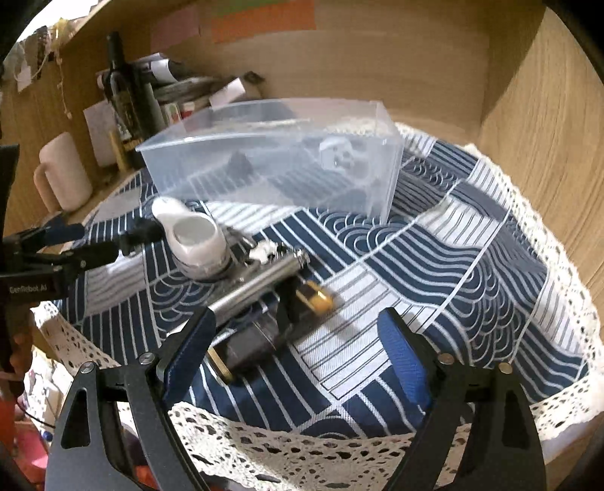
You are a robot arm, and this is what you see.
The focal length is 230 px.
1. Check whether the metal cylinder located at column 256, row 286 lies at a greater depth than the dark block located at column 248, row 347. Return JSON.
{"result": true}
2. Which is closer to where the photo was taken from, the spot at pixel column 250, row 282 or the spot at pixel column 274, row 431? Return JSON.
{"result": "spot at pixel column 274, row 431"}
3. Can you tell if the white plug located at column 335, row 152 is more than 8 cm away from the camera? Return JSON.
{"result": true}
